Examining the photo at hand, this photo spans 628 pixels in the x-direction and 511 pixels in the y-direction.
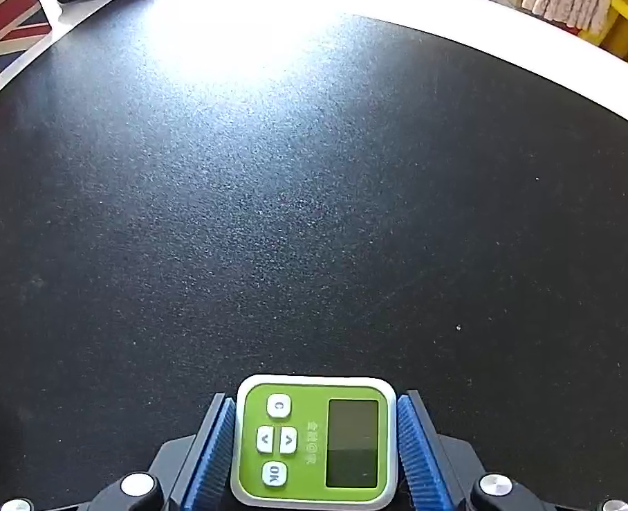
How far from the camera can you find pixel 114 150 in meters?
0.186

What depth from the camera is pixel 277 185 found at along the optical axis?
0.169 metres

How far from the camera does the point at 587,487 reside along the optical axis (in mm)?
104

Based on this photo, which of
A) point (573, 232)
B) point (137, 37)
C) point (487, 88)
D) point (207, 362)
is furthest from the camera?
point (137, 37)

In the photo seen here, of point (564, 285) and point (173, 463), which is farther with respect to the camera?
point (564, 285)

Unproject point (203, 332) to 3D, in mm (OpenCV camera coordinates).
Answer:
(-37, 25, 138)

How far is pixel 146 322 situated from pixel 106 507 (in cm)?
8.3

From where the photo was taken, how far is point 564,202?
165mm

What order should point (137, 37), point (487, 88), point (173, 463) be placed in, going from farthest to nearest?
point (137, 37) → point (487, 88) → point (173, 463)

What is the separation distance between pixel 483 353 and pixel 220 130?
146 mm

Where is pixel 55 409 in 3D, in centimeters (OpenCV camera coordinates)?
(-9.1, 5.2, 12.3)

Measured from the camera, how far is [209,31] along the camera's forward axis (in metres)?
0.241

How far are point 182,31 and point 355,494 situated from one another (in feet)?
0.901

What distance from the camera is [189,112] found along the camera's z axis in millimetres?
197

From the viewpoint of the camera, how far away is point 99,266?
0.152 metres

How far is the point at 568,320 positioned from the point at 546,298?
0.012 meters

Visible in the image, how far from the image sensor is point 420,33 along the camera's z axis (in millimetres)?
235

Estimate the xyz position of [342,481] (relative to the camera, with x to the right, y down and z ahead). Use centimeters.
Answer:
(0.8, 6.1, 10.4)

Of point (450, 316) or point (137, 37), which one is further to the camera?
point (137, 37)

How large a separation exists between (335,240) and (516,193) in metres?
0.082

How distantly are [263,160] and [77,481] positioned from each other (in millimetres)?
143

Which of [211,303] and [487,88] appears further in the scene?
[487,88]

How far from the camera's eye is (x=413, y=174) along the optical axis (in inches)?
6.75
